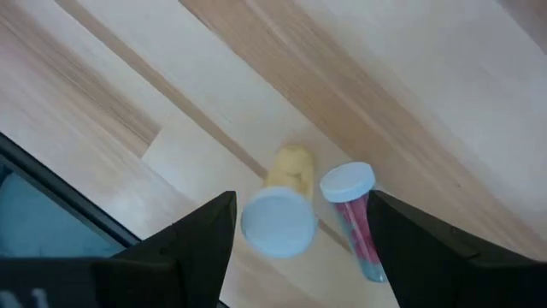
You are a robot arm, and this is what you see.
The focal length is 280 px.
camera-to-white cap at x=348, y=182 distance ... 12.9 centimetres
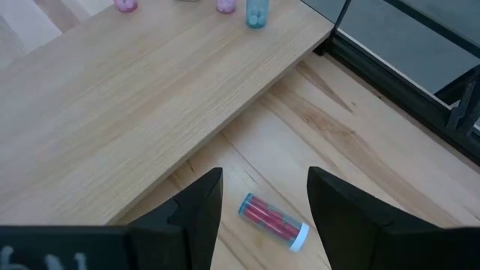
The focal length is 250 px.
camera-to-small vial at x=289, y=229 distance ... 21.7 centimetres
